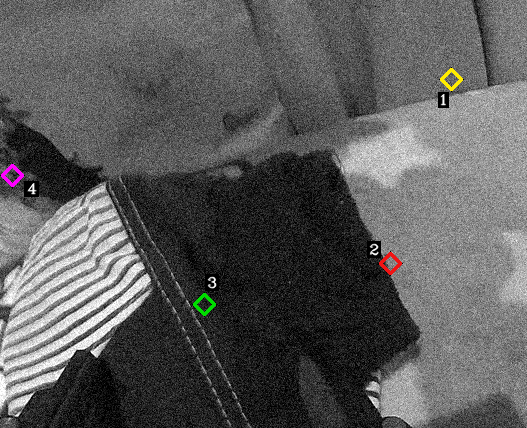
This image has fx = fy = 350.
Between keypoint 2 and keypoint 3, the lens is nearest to keypoint 3.
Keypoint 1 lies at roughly 220 mm from the camera.
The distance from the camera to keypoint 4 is 203 mm.
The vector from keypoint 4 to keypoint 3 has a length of 192 mm.
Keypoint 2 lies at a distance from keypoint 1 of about 167 mm.
